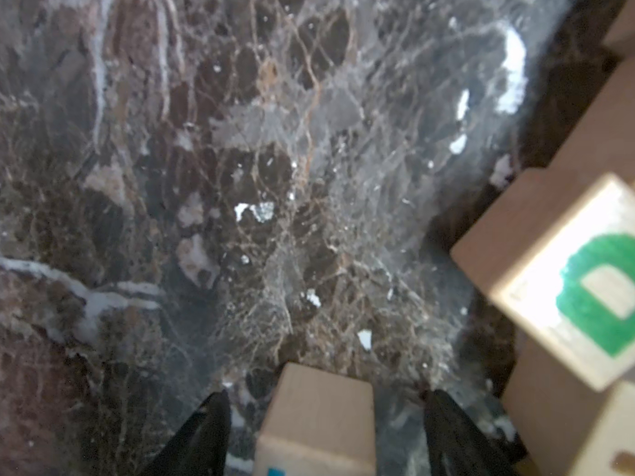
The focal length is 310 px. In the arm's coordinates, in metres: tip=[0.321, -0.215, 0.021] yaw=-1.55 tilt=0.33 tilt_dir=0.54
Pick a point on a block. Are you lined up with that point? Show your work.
Block: at (315, 434)
Spot straight below the gripper: (323, 404)
Gap right in the picture ≈ 0.001 m
Gap up in the picture ≈ 0.005 m, ignoring height (the point only appears below the landing spot because of the viewpoint)
Picture right, in the arm's axes = (cos(yaw), sin(yaw)) = (cos(-1.55), sin(-1.55)) = (0.021, -1.000)
Picture up, in the arm's axes = (-sin(yaw), cos(yaw)) = (1.000, 0.021)
Move = gap right * picture right + gap up * picture up = 0.001 * (0.021, -1.000) + 0.005 * (1.000, 0.021) = (0.005, -0.001) m
New position = tip + move = (0.321, -0.215) + (0.005, -0.001) = (0.326, -0.216) m
Length of the move = sqrt(0.005^2 + (-0.001)^2) = 0.005 m
Lined up (within 0.02 m)? 0.005 < 0.02, so yes
